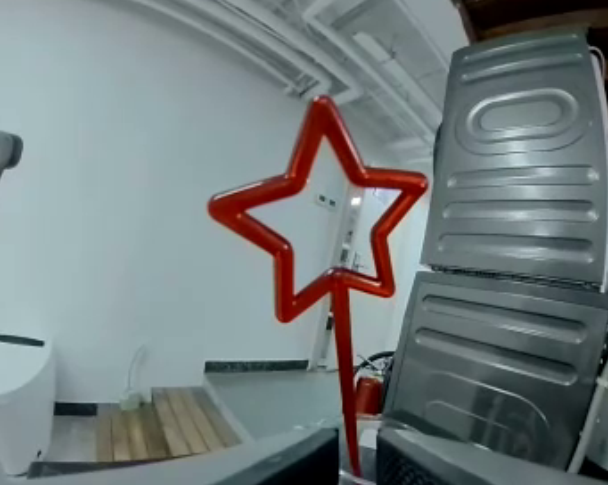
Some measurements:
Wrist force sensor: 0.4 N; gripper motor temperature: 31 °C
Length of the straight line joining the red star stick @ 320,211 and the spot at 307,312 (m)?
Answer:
0.87 metres.
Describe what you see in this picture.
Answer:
A gripper holds up a red star-shaped outline on a stick in a room with white walls, pipes along the ceiling, wooden slats on the floor and tall grey metal panels on the right.
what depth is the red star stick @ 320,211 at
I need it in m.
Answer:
2.32 metres.
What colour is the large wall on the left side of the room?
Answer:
White
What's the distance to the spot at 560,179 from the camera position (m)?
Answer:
0.46 metres.
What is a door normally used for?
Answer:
A door is used to open or close the way into a room or building.
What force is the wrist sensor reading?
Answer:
The wrist force sensor reads 0.4 N.
